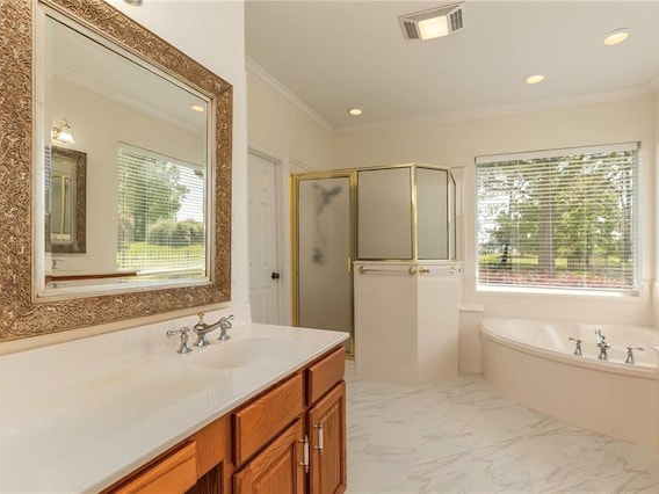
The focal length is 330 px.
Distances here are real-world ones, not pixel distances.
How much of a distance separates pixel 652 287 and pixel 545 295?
0.85 metres

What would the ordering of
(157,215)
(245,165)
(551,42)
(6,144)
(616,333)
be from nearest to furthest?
1. (6,144)
2. (157,215)
3. (245,165)
4. (551,42)
5. (616,333)

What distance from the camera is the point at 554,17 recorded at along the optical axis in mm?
2074

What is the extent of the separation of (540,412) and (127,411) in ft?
8.86

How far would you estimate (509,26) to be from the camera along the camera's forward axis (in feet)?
7.10

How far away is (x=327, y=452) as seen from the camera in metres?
1.40

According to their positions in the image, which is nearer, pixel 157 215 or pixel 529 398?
pixel 157 215

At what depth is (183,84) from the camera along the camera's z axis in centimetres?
147

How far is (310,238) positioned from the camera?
339cm

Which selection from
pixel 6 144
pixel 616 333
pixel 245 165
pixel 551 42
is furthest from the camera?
pixel 616 333

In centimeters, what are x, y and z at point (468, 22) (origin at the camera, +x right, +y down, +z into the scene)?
(91, -147, 215)

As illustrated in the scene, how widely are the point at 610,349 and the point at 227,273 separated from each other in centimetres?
334

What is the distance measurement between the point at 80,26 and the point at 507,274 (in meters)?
3.72

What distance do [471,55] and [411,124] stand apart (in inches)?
50.3

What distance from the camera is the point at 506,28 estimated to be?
7.18 ft

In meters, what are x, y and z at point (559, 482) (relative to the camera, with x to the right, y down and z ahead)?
(1.21, 1.24, 1.70)

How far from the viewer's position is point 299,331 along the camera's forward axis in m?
1.62

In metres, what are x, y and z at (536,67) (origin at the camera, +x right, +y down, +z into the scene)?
(1.69, -1.46, 2.65)

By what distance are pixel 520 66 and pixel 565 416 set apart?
2.68m

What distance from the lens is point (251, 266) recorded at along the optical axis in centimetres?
293

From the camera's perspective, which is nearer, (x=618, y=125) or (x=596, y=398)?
(x=596, y=398)

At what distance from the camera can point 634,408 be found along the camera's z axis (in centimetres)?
203

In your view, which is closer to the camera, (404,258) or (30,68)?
(30,68)
